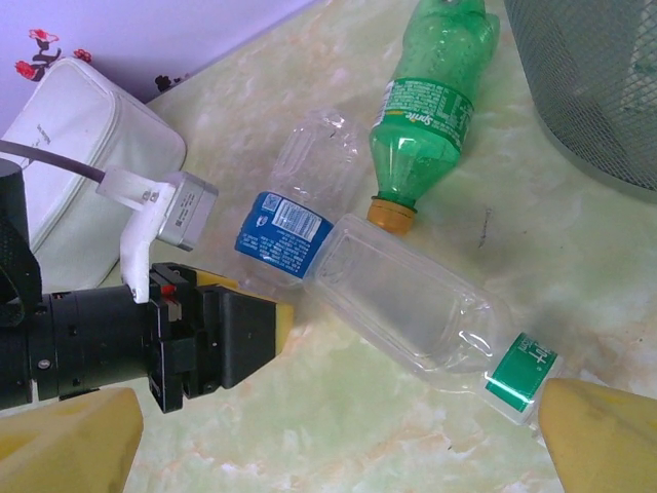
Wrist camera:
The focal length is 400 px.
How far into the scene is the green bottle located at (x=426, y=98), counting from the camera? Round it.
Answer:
0.24 m
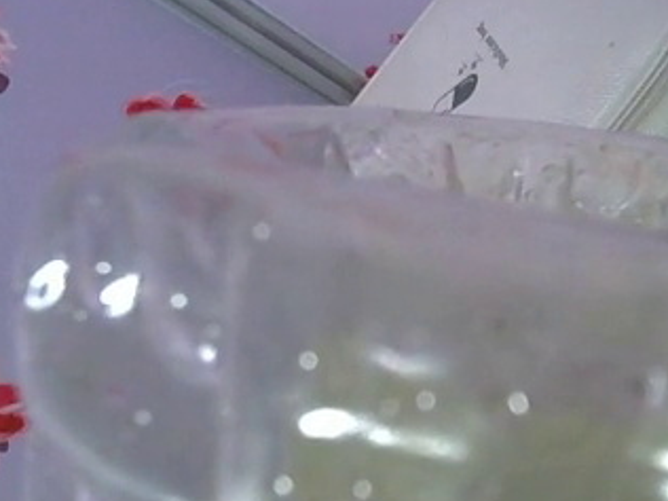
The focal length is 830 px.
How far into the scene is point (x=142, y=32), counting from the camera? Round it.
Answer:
0.74 m
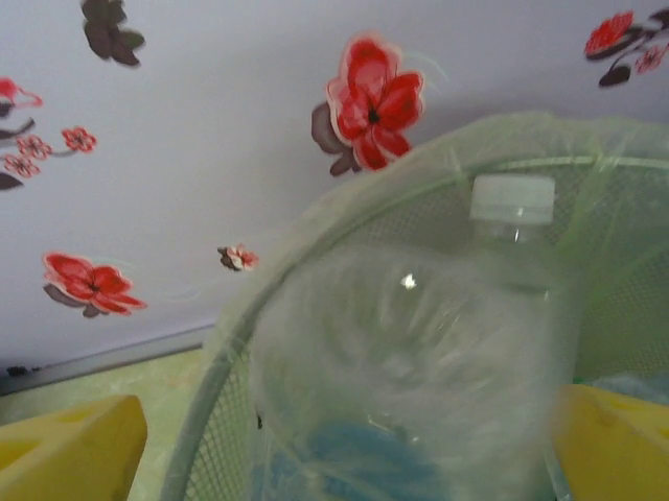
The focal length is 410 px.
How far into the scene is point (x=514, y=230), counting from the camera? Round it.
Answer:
0.18 m
